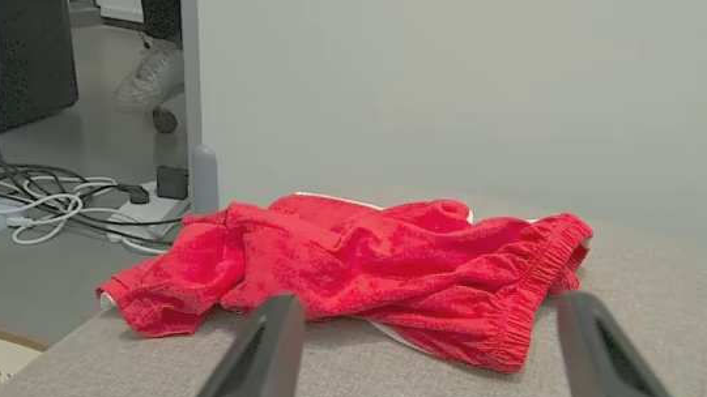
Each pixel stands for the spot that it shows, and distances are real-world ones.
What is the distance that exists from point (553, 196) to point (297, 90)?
391mm

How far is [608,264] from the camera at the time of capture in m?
0.437

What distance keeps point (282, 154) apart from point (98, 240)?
0.521 metres

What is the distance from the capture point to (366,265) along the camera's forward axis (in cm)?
34.9

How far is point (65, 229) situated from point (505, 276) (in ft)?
3.952

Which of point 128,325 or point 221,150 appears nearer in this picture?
point 128,325

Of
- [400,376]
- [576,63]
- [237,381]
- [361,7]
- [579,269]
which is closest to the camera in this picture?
[237,381]

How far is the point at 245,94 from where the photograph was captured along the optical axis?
99.0 cm

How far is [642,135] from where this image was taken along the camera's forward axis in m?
0.772

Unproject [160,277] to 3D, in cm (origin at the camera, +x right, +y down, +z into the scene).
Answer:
(-10.1, 4.3, 35.3)

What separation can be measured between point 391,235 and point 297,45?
62.3 centimetres

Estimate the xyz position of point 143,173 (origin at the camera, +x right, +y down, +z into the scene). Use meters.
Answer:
(-0.501, -0.057, 1.645)

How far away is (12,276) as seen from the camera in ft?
3.862

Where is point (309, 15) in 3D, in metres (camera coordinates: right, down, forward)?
(-0.056, -0.245, 0.908)

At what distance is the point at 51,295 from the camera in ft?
3.686

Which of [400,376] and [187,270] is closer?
[400,376]

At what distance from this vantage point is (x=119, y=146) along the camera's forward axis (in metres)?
1.778

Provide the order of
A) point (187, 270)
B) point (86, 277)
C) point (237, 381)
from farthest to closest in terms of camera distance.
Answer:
point (86, 277)
point (187, 270)
point (237, 381)

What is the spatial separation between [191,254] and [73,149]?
1521mm

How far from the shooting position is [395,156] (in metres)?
0.919

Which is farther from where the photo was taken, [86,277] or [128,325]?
[86,277]

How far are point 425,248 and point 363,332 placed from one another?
2.23 inches

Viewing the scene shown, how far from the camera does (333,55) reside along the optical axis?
91.0 centimetres
